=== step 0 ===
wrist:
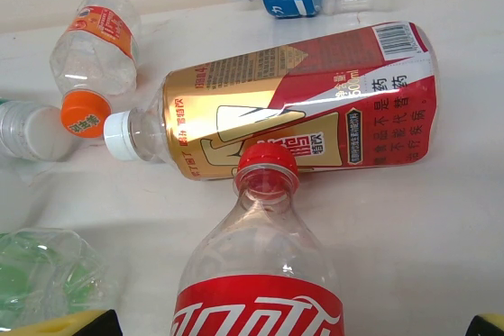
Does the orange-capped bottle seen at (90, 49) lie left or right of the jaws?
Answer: Left.
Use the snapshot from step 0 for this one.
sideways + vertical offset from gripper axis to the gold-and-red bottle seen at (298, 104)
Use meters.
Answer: Right: 0.003 meters and up: 0.038 meters.
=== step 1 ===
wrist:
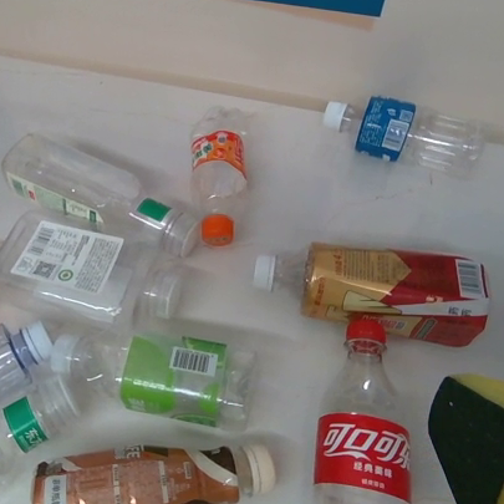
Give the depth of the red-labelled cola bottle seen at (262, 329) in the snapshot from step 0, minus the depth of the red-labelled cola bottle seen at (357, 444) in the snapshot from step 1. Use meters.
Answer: -0.217 meters.
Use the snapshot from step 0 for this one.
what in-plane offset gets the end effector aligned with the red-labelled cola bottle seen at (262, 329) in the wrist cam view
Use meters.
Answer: Left: 0.008 meters and down: 0.005 meters.
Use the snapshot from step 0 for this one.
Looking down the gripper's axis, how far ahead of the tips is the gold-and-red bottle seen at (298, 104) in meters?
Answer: 0.104 meters.
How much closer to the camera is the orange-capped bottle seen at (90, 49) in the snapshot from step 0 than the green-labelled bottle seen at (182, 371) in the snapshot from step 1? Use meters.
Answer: 0.096 meters.
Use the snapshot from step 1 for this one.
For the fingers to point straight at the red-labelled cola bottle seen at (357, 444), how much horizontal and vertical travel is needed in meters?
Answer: Right: 0.110 meters and down: 0.202 meters.
